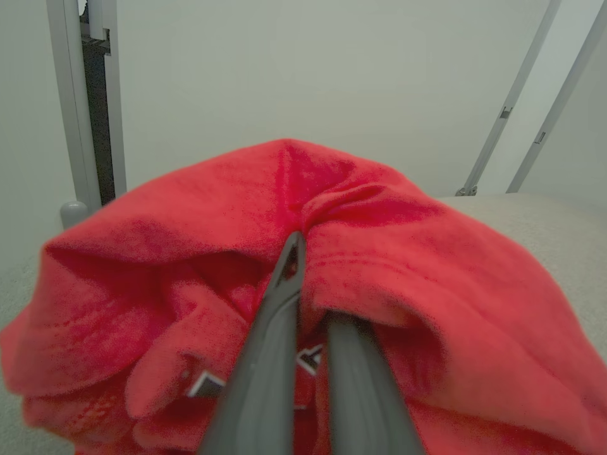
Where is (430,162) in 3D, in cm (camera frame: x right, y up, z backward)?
(36.8, 19.0, -88.4)

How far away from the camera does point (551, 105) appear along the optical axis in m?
0.798

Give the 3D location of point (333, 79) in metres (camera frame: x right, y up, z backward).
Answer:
(0.058, 0.287, -0.598)

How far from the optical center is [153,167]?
53.3 cm

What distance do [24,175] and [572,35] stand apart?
47.15 inches

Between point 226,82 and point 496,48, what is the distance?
70.5 centimetres

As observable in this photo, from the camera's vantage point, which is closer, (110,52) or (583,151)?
(110,52)

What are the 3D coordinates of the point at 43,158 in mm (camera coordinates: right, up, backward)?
(-376, 99, -449)

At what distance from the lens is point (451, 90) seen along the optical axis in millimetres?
764

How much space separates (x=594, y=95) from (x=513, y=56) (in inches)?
8.77

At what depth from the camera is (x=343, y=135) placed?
68.2cm

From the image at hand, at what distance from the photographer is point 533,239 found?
1.337 feet

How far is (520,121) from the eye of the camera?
884 millimetres

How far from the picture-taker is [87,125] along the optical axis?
1.499 ft

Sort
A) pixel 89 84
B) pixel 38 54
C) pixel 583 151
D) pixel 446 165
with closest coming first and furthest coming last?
1. pixel 38 54
2. pixel 89 84
3. pixel 583 151
4. pixel 446 165

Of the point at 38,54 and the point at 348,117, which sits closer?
the point at 38,54

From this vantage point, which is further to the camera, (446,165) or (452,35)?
(446,165)

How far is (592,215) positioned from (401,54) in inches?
19.85

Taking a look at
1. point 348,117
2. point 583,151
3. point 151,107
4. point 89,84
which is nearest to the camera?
point 89,84

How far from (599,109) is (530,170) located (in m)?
0.218

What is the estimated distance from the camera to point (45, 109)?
0.419 metres

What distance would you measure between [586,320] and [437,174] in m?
0.731

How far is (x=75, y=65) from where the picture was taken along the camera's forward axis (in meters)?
0.412
